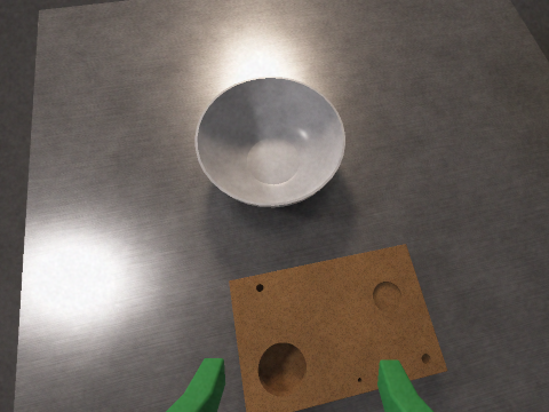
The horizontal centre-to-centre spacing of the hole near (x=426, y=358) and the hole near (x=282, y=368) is 0.155 m.
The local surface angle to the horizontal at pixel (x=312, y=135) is 45 degrees.
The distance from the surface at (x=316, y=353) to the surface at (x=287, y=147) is 0.282 m.
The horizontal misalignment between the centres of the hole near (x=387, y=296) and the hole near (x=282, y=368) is 0.139 m.
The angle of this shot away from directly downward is 20 degrees.
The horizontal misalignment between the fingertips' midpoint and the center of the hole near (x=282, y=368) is 0.029 m.
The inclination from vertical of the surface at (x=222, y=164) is 40 degrees.
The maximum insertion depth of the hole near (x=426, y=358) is 0.005 m.
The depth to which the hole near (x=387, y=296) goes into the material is 0.004 m.
